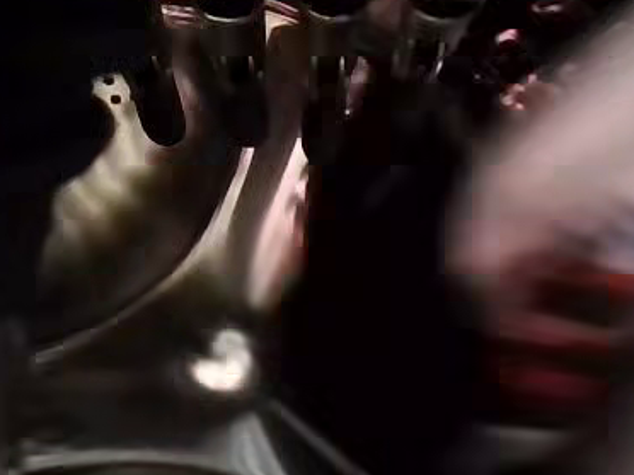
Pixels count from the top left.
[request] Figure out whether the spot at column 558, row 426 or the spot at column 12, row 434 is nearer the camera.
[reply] the spot at column 12, row 434
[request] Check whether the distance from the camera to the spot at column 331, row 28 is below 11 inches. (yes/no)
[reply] yes
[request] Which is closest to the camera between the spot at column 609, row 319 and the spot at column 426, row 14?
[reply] the spot at column 426, row 14
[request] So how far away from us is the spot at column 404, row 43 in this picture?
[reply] 4.6 inches
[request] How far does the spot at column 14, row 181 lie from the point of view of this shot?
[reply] 2.3 inches
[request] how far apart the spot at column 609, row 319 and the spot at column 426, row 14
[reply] 5.2 inches
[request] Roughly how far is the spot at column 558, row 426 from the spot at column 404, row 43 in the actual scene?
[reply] 5.6 inches
